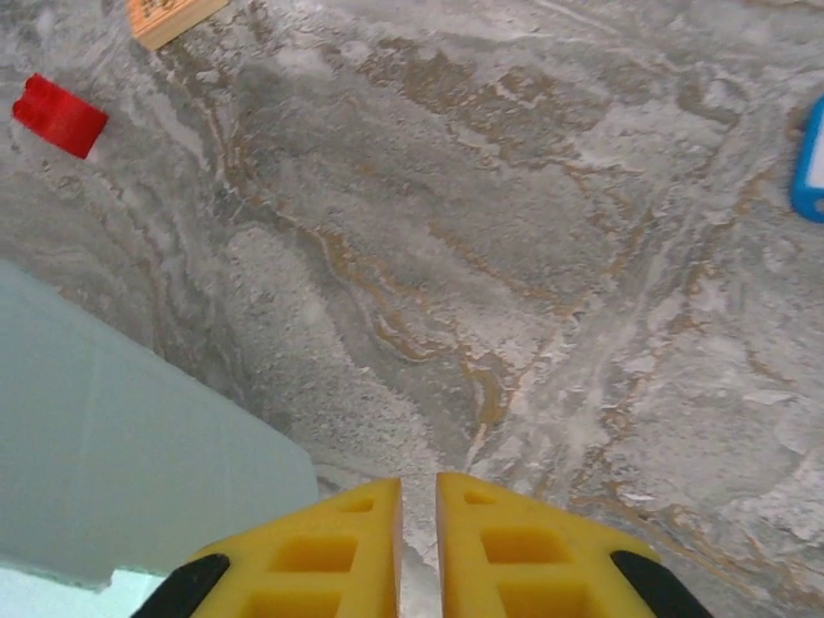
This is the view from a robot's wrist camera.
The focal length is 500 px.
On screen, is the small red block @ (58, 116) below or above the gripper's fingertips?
In the picture, the small red block @ (58, 116) is above the gripper's fingertips.

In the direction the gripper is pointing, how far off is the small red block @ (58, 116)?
9.9 in.

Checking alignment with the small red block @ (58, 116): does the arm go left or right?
Confirmed: left.

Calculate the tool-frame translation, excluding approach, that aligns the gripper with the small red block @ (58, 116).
The gripper should go 8.4 in left and 1.9 in up.

